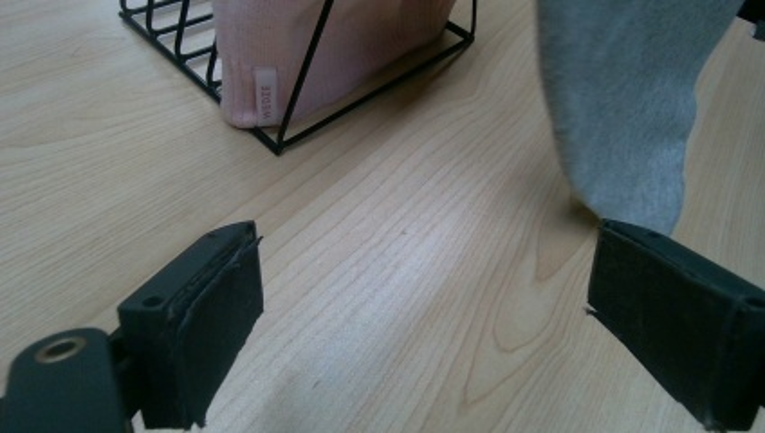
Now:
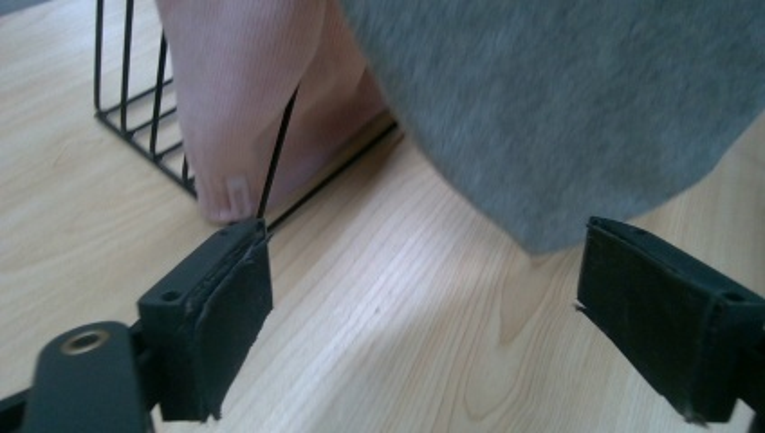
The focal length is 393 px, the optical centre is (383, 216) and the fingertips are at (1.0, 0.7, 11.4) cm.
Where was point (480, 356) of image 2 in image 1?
[513, 289]
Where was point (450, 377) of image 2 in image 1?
[479, 307]
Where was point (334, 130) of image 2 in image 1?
[382, 45]
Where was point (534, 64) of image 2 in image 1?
out of view
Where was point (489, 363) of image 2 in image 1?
[523, 298]
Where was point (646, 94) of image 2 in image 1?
out of view
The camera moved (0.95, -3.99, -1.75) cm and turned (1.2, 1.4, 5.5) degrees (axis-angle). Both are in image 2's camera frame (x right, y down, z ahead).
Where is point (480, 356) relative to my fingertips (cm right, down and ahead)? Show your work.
Match in image 1: (513, 289)
Lens distortion: small
Without the rotation = (513, 289) rotated by (-1.2, -1.4, -5.5) degrees = (510, 285)
Disparity in y = 285 − 356 = -71 px
Pixels from centre = 285 − 216 = 69 px
Depth = (focal length × move down − pixels from centre × move ahead) / disparity = (393 × (-3.99) − 69 × (-1.75)) / (-71) = (-1568.07 − (-120.75)) / (-71) = -1447.32 / (-71) = 20.4 cm
Right of the camera = (x − centre x) × depth / focal length = (480 − 383) × 20.4 / 393 = 5.0 cm
Down from the camera = (y − centre y) × depth / focal length = (356 − 216) × 20.4 / 393 = 7.3 cm
From the fingertips = (right, down, depth) − fingertips = (5.0, 7.3, 20.4) − (1.0, 0.7, 11.4) = (4.0, 6.6, 9.0) cm
Between the fingers? no
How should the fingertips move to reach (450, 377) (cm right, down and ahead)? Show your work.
Match in image 1: (479, 307)
Lens distortion: small
Without the rotation = (479, 307) rotated by (-1.2, -1.4, -5.5) degrees = (478, 306)
Disparity in y = 306 − 377 = -71 px
Pixels from centre = 306 − 216 = 90 px
Depth = (focal length × move down − pixels from centre × move ahead) / disparity = (393 × (-3.99) − 90 × (-1.75)) / (-71) = (-1568.07 − (-157.5)) / (-71) = -1410.57 / (-71) = 19.9 cm
Right of the camera = (x − centre x) × depth / focal length = (450 − 383) × 19.9 / 393 = 3.4 cm
Down from the camera = (y − centre y) × depth / focal length = (377 − 216) × 19.9 / 393 = 8.2 cm
From the fingertips = (right, down, depth) − fingertips = (3.4, 8.2, 19.9) − (1.0, 0.7, 11.4) = (2.4, 7.5, 8.5) cm
Between the fingers? no
